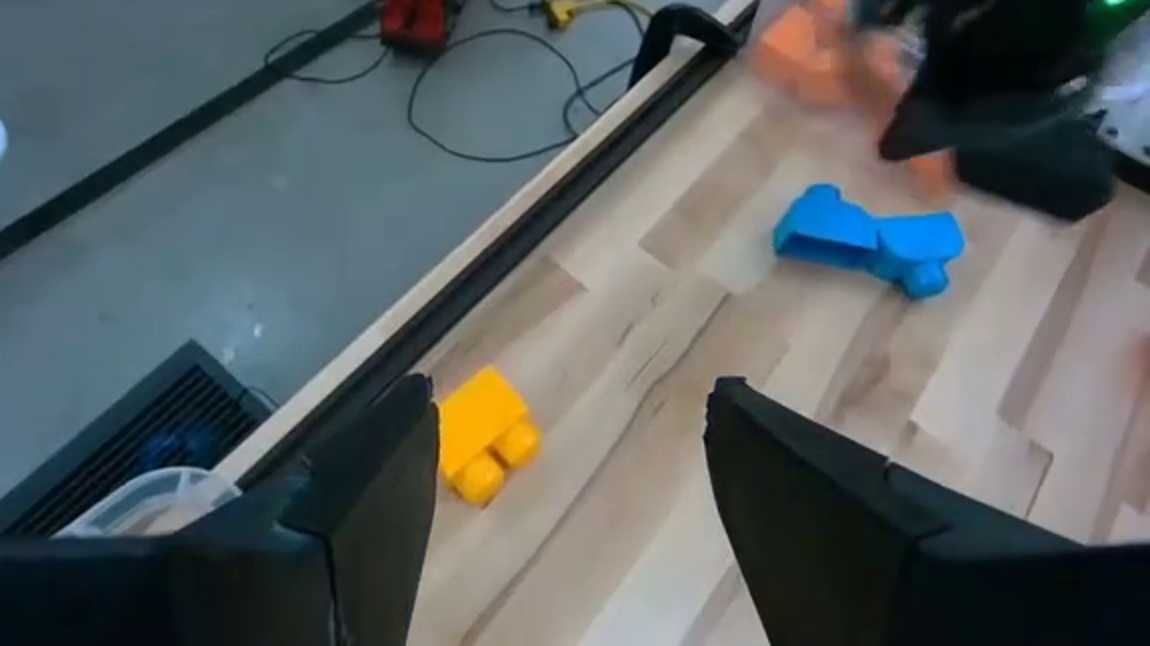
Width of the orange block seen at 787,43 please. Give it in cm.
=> 4.2 cm
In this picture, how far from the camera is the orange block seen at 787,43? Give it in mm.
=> 524 mm
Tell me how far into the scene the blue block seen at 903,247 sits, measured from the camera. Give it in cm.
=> 46.2 cm
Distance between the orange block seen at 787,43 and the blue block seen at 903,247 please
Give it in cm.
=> 19.0 cm
